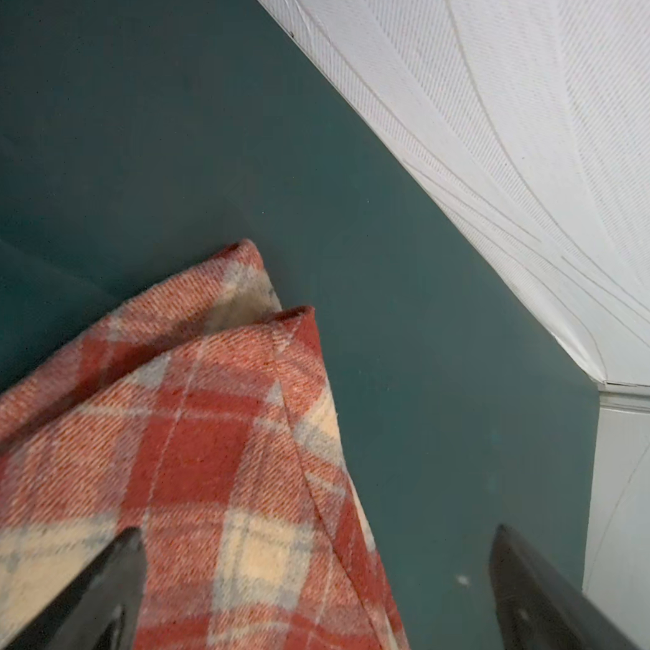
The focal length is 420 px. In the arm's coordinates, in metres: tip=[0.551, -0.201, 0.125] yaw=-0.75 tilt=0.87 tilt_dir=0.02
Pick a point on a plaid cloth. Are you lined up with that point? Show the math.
Plaid cloth: pixel (170, 429)
Where the gripper would land if lowered vertically: (150, 471)
Offset right in the image ≈ 0.006 m
Offset up in the image ≈ 0.015 m
Image right, in the arm's axes = (cos(yaw), sin(yaw)) = (cos(-0.75), sin(-0.75)) = (0.732, -0.682)
Image up, in the arm's axes = (-sin(yaw), cos(yaw)) = (0.682, 0.732)
Move = offset right · image right + offset up · image up = 0.006 · (0.732, -0.682) + 0.015 · (0.682, 0.732) = (0.015, 0.007) m
New position = tip + move = (0.551, -0.201) + (0.015, 0.007) = (0.566, -0.194) m
Distance to move = √(0.015² + 0.007²) = 0.017 m
Lined up (within 0.02 m)? 0.017 < 0.02, so yes
